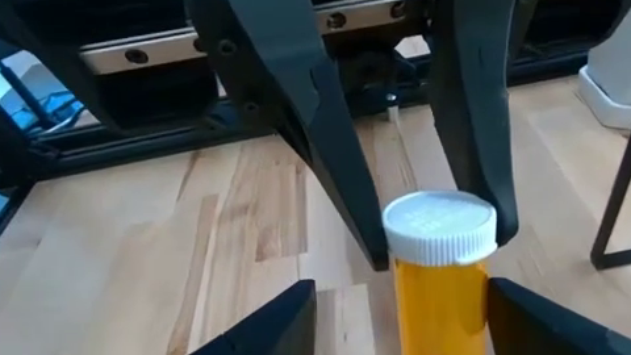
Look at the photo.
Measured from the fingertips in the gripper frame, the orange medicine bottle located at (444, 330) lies 0.008 meters to the right, 0.003 meters down and 0.012 meters back.
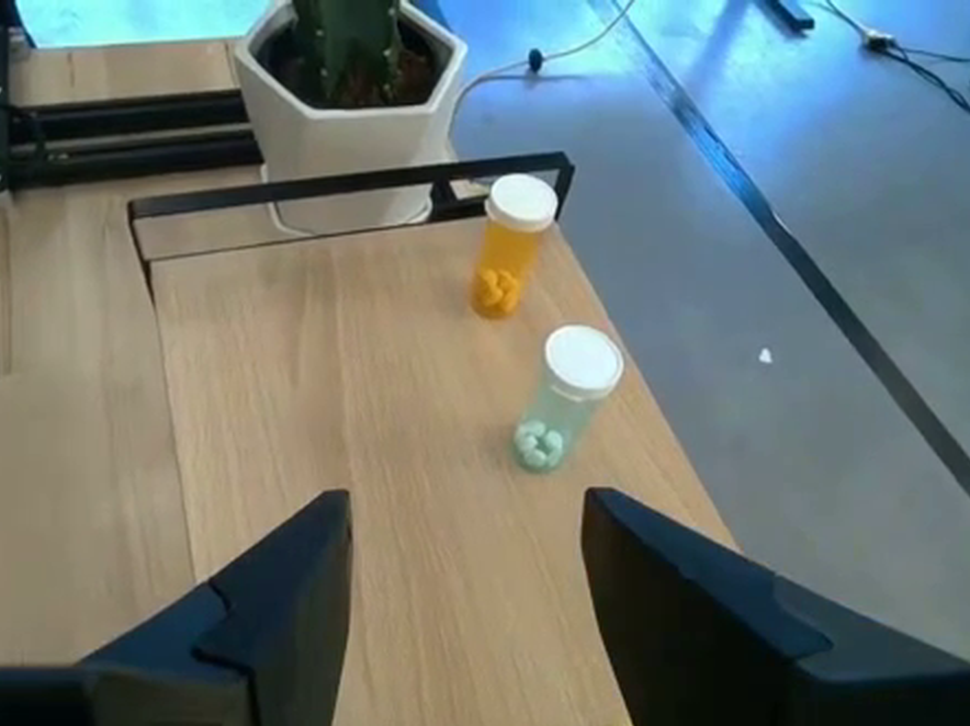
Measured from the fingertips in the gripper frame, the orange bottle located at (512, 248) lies 0.029 meters to the right, 0.011 meters up and 0.191 meters forward.
